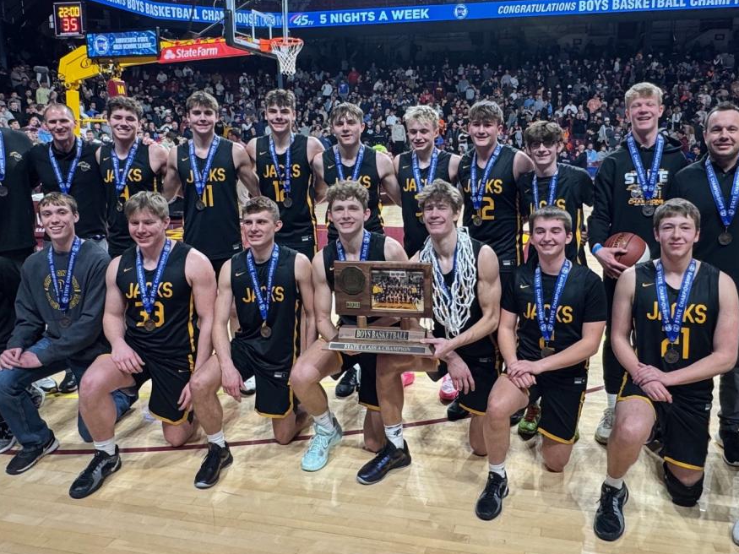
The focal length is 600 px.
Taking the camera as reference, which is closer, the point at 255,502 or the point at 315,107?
the point at 255,502

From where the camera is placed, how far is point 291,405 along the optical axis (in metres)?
3.76

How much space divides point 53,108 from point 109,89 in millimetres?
8769

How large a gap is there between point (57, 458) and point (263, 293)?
160 centimetres

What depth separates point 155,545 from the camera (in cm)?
302

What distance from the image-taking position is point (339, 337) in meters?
3.28

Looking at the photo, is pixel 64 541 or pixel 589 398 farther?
pixel 589 398

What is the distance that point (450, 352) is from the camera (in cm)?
329

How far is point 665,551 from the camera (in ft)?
8.89

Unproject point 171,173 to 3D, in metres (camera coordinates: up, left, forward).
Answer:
(0.79, 1.47, 4.65)

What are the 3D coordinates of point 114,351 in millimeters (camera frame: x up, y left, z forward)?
(-416, 1443, 3643)

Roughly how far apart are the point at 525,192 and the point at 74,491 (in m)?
3.08

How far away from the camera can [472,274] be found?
3.30 metres

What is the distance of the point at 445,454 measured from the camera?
143 inches

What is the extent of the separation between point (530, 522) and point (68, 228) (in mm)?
3081

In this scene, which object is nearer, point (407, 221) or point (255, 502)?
point (255, 502)

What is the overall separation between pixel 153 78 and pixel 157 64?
110 cm

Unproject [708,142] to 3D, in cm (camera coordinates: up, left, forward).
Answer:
(72, -181, 303)

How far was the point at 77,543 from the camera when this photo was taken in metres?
3.09

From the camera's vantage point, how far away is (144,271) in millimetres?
3679

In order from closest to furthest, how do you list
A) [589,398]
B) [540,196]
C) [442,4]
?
[540,196]
[589,398]
[442,4]

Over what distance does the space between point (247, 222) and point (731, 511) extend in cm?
294

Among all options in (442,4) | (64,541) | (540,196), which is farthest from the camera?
(442,4)
